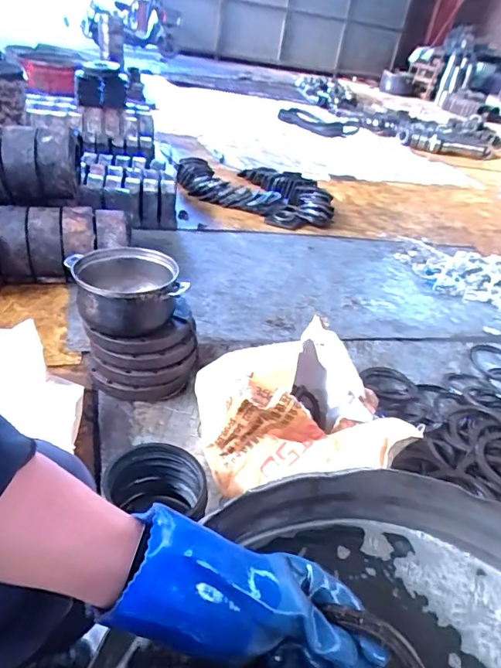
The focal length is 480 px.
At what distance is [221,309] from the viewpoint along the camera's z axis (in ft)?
4.39

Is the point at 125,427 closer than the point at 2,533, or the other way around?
the point at 2,533

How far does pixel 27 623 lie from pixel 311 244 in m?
1.48

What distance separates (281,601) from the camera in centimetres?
34.5

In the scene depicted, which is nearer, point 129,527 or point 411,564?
point 129,527

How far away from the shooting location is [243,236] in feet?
5.59

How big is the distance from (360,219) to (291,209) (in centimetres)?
31.8

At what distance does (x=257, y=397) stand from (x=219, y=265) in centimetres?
79.6

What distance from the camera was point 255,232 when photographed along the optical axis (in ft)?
5.71

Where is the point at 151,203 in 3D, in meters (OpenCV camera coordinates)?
(-0.344, -0.455, 1.664)

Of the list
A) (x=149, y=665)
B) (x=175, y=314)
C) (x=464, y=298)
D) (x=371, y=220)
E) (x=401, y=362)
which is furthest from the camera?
(x=371, y=220)

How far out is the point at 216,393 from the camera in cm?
97.9

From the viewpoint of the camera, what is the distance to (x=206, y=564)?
323 mm

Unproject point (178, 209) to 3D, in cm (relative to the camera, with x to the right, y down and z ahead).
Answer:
(-27.6, -48.2, 184.0)

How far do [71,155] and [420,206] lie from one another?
1.41m

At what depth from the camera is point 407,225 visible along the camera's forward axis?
76.69 inches

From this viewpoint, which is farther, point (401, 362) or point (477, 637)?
point (401, 362)

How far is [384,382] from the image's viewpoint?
1.15 m

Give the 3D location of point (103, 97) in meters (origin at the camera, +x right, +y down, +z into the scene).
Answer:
(-0.731, -1.176, 2.367)

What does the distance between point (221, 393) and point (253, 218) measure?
104.0cm

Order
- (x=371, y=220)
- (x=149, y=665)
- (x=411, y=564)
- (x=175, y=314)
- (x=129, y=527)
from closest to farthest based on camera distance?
(x=129, y=527) < (x=149, y=665) < (x=411, y=564) < (x=175, y=314) < (x=371, y=220)

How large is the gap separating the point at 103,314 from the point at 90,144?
4.813 feet

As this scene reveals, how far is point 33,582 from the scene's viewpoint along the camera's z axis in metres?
0.32
